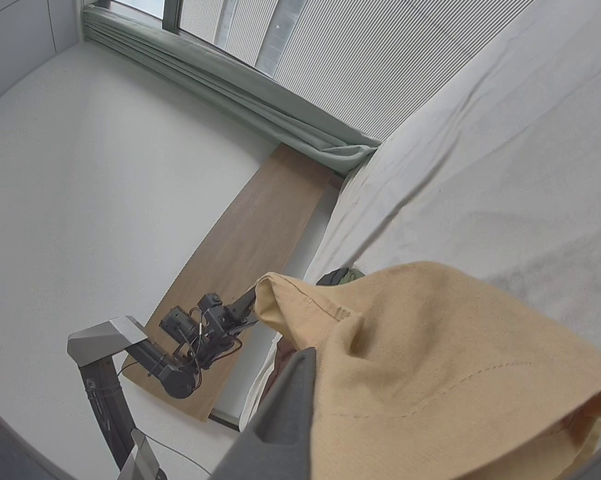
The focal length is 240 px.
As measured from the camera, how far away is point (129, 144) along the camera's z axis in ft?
3.716

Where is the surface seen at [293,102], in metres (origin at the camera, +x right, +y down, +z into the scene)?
(-0.044, -0.743, 1.178)

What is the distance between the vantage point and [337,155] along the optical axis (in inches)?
50.53

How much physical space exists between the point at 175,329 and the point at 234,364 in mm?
644

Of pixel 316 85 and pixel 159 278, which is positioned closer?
pixel 159 278

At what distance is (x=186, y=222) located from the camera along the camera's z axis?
1110 mm

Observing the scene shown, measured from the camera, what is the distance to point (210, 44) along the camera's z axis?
3.867 ft

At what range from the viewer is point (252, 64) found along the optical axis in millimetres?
1192

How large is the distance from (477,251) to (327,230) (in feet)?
2.863

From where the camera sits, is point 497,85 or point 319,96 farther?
point 319,96

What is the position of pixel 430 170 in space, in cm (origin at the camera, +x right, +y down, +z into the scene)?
(34.9, -18.5, 57.0)

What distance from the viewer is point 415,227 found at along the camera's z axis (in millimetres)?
513

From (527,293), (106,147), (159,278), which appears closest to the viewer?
(527,293)

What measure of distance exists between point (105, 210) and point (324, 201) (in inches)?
48.63

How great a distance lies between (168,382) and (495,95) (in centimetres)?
96.4

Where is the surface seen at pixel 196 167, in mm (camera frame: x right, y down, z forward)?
(-579, -392, 1232)

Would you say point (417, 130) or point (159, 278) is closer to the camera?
point (417, 130)

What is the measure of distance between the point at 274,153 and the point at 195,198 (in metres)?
0.546

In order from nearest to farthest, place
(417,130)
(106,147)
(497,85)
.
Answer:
(497,85), (417,130), (106,147)

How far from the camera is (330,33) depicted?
2.985ft

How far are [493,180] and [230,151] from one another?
133.1 centimetres

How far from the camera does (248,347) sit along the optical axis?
3.220 ft

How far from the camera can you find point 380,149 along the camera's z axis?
116.3 centimetres
